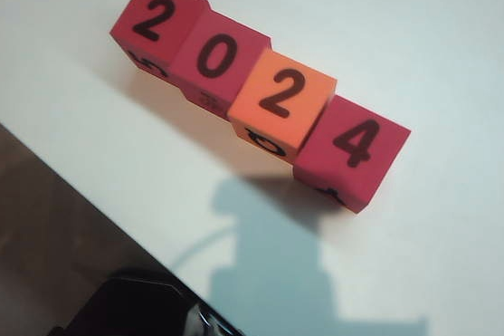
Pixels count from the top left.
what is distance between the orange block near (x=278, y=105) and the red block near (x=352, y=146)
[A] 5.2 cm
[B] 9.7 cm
A

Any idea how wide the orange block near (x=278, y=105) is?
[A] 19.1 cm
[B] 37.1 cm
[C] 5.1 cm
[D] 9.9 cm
C

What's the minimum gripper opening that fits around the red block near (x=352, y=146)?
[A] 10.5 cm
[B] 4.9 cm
B

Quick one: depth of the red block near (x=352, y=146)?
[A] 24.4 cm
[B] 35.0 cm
A

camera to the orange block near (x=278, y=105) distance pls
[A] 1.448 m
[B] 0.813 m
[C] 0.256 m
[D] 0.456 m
C

